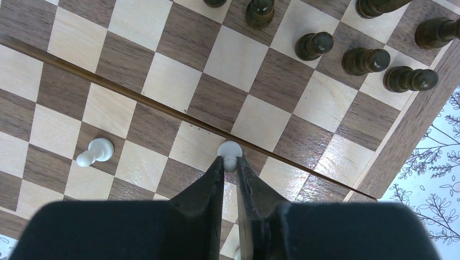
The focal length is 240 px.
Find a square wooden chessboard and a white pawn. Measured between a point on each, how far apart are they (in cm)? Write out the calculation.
Square wooden chessboard: at (179, 50), depth: about 14.0 cm
White pawn: at (100, 153), depth: about 14.9 cm
Offset in the image plane: about 8.2 cm
Depth offset = 14.9 - 14.0 = 0.9 cm
Straight-line distance = sqrt(offset in the image plane^2 + depth offset^2) = sqrt(8.2^2 + 0.9^2) = 8.2 cm
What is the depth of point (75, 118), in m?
0.153
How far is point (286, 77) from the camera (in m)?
0.143
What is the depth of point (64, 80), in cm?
14.6
